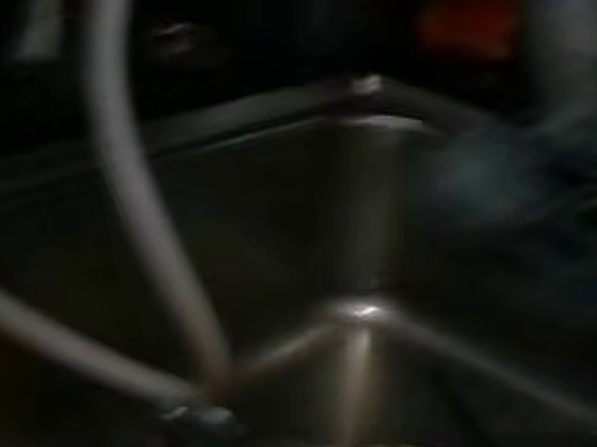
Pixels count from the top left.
> Less than 1000 mm between the lens and the spot at (370, 7)?
yes
> If you stretched a string from the spot at (296, 306) straight to the spot at (332, 304), how long would it be, in millimetres? Reply in plain English.
That's roughly 34 mm.
> So how far away from us is the spot at (332, 304) in this picture, in millimetres? Reply in plain English.
Estimated at 718 mm.
> Camera distance of the spot at (296, 306), in millimetres? Reply in plain English.
Looks like 702 mm.
> Let me know the depth of the spot at (336, 95). (Unit: millimetres) Reply in plain English.
Maybe 701 mm.
